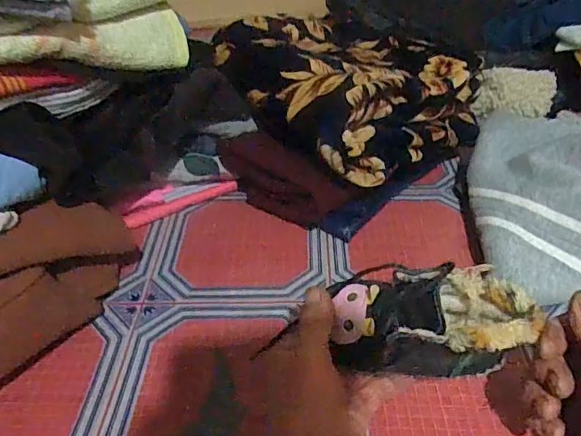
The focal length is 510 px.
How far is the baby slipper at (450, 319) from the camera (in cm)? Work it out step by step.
Opposite edges: (337, 319), (545, 319)
Real size across the view ≈ 12.4 cm
Size in pixels = 545 - 337 = 208 px
Depth = focal length × real size / size in pixels = 510 × 12.4 / 208 = 30.4 cm
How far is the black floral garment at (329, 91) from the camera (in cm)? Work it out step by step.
Opposite edges: (214, 62), (477, 133)
Real size across the view ≈ 29.5 cm
Size in pixels = √((477 - 214)² + (133 - 62)²) = 272 px
Depth = focal length × real size / size in pixels = 510 × 29.5 / 272 = 55.3 cm
